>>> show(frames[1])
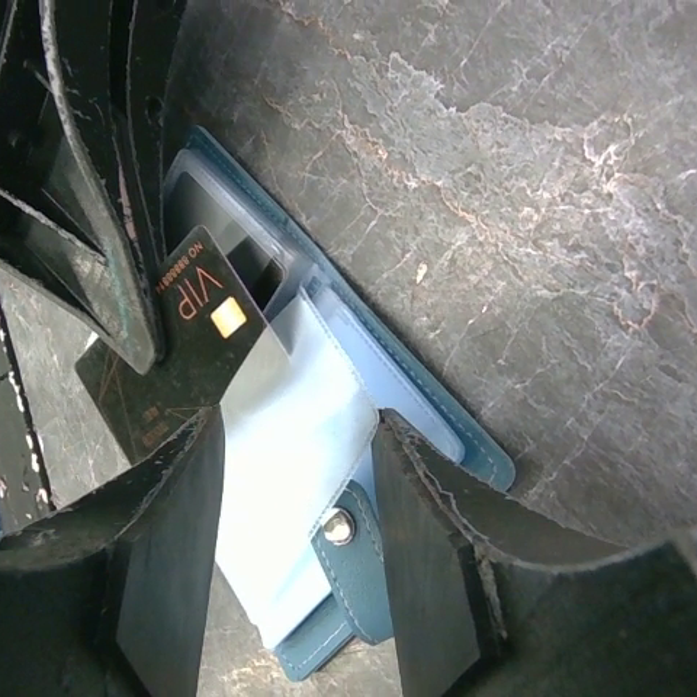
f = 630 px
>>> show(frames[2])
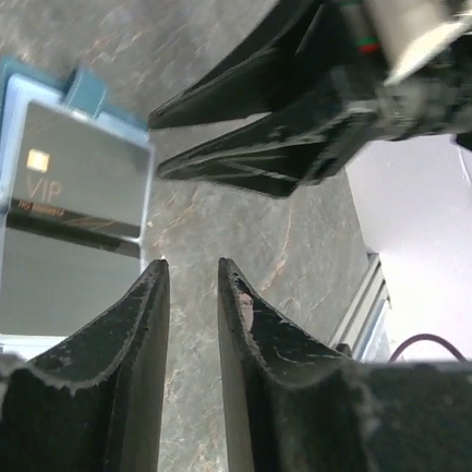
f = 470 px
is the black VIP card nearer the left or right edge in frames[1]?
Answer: Left.
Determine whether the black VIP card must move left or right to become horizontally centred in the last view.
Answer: Right.
